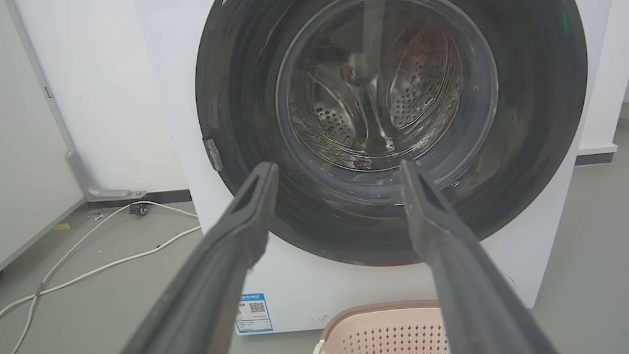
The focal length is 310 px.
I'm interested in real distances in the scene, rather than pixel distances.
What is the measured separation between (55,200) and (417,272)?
1157 millimetres

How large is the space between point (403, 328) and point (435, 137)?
0.341 meters

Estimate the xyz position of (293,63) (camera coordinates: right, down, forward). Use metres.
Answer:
(-0.029, -0.154, 0.418)

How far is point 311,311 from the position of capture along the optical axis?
629 mm

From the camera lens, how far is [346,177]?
20.68 inches

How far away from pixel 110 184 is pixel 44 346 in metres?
0.595

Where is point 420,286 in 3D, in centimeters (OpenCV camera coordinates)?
(19.9, 20.7, 58.9)

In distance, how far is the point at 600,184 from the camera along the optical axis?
3.175 ft

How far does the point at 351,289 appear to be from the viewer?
0.596 m

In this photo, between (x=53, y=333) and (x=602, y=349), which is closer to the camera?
(x=602, y=349)

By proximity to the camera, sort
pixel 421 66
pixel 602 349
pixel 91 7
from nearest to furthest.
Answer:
1. pixel 421 66
2. pixel 602 349
3. pixel 91 7

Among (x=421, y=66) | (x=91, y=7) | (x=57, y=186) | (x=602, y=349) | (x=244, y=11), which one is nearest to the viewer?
(x=244, y=11)

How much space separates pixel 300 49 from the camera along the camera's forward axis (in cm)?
40.8

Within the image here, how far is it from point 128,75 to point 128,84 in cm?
3.0

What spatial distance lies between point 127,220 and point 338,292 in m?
0.918

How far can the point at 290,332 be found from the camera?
691 millimetres

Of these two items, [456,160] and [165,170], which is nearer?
[456,160]

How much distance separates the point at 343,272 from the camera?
576 mm

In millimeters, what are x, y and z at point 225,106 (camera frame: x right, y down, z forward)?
(-114, -91, 408)

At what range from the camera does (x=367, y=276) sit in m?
0.579

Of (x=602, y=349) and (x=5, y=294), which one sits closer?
(x=602, y=349)

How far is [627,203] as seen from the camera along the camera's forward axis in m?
0.867

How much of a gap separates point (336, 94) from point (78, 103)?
1013 mm
